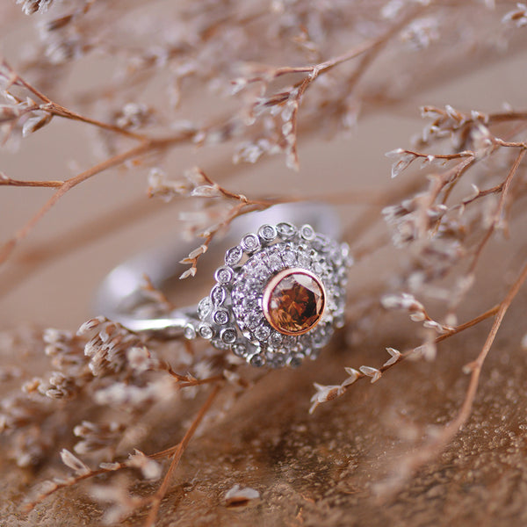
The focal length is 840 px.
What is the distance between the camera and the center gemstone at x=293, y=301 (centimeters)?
6.8 centimeters from the camera.
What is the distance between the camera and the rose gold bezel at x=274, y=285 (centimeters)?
6.8 centimeters from the camera.
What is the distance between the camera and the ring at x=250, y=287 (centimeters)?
6.9 centimeters from the camera.
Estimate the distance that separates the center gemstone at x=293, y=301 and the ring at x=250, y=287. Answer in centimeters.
Roughly 0.4 centimeters in a straight line.
